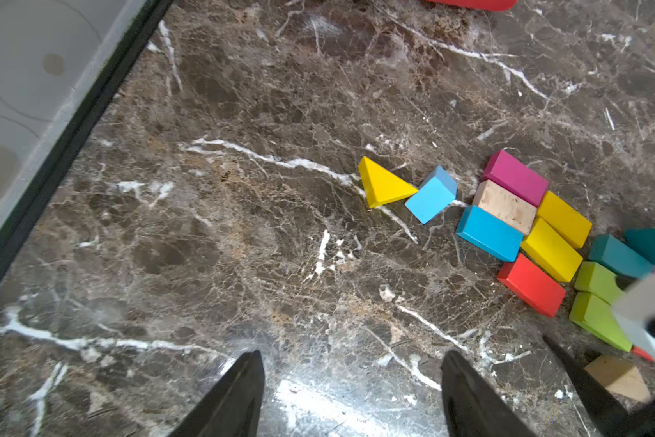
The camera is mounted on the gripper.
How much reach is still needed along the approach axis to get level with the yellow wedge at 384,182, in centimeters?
around 15.7 cm

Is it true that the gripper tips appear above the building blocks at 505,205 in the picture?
no

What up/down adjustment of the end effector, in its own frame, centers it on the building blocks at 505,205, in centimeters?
2.0 cm down

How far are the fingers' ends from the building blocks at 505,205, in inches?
around 9.4 in

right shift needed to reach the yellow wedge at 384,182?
yes

